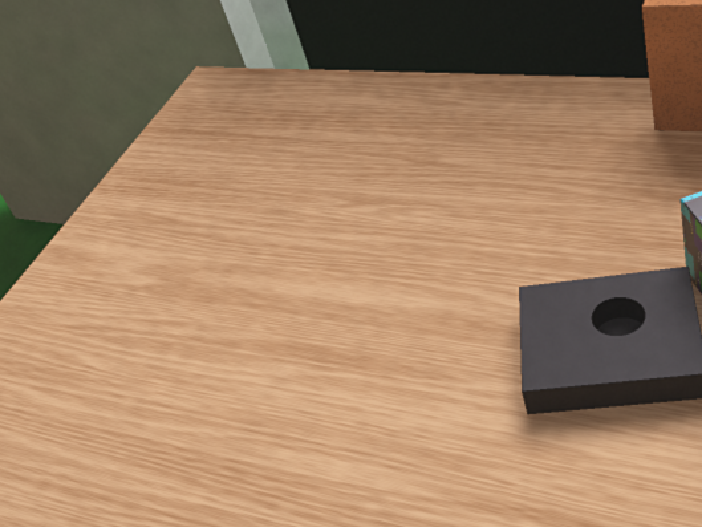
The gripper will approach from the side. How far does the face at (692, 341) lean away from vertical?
90°.
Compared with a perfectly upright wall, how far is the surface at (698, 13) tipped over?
0°.
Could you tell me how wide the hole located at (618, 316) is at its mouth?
1.4 inches.
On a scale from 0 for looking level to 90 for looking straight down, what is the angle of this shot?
41°.
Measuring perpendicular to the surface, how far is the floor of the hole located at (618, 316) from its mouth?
0.8 inches.
